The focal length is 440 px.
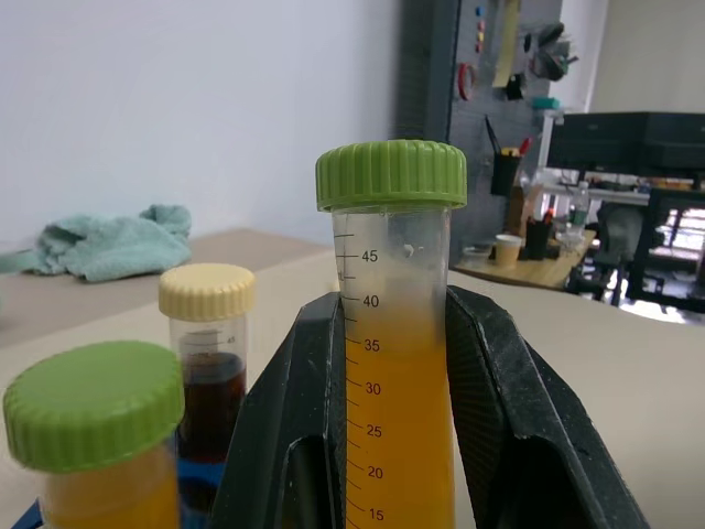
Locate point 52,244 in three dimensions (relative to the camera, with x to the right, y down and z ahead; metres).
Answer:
(-0.354, -0.026, 0.506)

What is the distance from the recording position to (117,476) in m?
0.089

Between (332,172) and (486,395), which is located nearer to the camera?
(486,395)

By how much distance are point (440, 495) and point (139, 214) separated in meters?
0.618

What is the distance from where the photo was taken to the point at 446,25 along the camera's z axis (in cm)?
100.3

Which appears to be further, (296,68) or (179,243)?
(296,68)

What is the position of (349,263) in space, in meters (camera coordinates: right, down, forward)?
(0.000, 0.000, 0.094)

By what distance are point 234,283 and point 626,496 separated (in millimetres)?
128

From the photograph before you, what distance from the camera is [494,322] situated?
78mm

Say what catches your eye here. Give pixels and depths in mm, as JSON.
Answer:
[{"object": "yellow tube", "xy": [396, 365], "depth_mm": 91}]

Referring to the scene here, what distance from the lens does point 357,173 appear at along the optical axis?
0.082 metres

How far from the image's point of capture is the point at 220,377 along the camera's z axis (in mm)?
160

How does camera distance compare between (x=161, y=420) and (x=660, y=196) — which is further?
(x=660, y=196)

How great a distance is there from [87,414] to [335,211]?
6.3 cm

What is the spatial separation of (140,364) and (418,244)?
0.071 meters

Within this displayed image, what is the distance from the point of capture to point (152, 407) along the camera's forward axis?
0.299 ft

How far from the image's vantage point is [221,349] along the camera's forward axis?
0.515 ft

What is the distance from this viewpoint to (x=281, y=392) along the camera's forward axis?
0.065 m
